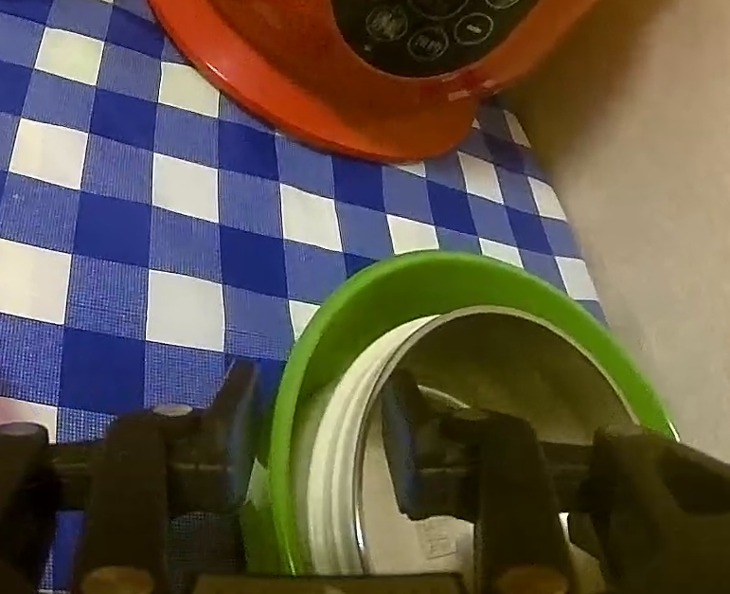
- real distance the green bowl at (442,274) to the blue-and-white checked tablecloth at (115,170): 13.2 cm
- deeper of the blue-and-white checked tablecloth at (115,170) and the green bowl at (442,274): The blue-and-white checked tablecloth
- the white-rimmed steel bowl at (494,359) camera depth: 20.8 cm
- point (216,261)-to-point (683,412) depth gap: 8.3 cm
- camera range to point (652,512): 7.7 cm
